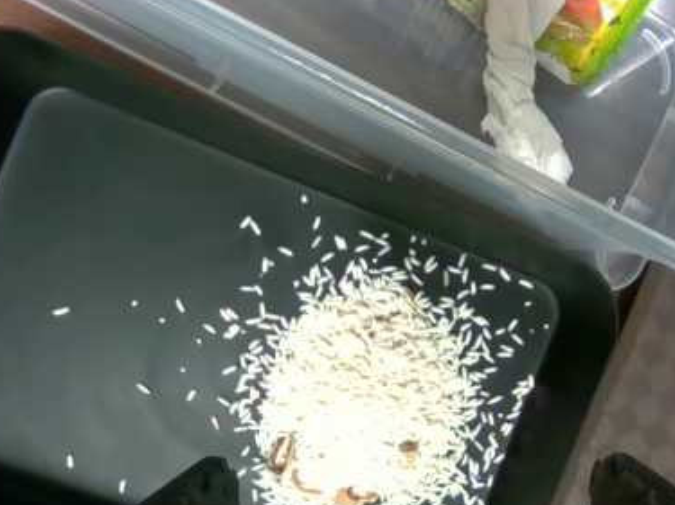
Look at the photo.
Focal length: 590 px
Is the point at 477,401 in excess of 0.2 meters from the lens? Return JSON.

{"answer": true}

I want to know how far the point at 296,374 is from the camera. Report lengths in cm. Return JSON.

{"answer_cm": 26.0}

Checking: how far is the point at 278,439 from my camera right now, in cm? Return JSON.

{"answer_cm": 26.0}

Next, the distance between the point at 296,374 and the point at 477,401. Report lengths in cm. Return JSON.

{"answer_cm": 8.3}

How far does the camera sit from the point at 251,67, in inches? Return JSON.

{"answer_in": 8.7}

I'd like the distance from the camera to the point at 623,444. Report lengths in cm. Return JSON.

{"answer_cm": 25.7}

